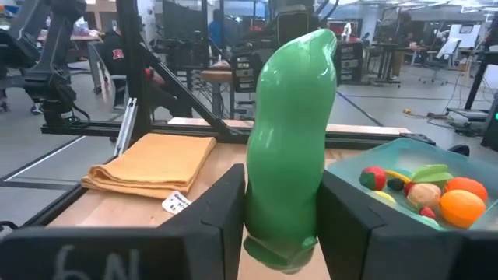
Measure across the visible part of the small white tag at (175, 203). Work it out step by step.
Physical size ≈ 3.2 cm
Edge pixels: (168, 211), (183, 196)
Size in the image = √((183 − 168)² + (211 − 196)²) = 21 px
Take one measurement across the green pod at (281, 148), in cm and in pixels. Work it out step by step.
Physical size ≈ 2.5 cm
Edge pixels: (247, 144), (323, 153)
Size in the image = √((323 − 247)² + (153 − 144)²) = 77 px
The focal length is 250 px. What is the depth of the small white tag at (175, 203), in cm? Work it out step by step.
Distance from the camera = focal length × physical size ÷ size in the image = 250 × 3.2 ÷ 21 = 38.1 cm
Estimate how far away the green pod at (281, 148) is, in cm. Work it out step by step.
Distance from the camera = focal length × physical size ÷ size in the image = 250 × 2.5 ÷ 77 = 8.1 cm
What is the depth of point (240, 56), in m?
0.36
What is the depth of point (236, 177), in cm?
9.0
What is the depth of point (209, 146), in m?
0.58
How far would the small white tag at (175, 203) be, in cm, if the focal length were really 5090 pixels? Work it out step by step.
Distance from the camera = focal length × physical size ÷ size in the image = 5090 × 3.2 ÷ 21 = 775.6 cm
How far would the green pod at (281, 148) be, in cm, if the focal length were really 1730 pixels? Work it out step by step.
Distance from the camera = focal length × physical size ÷ size in the image = 1730 × 2.5 ÷ 77 = 56.2 cm
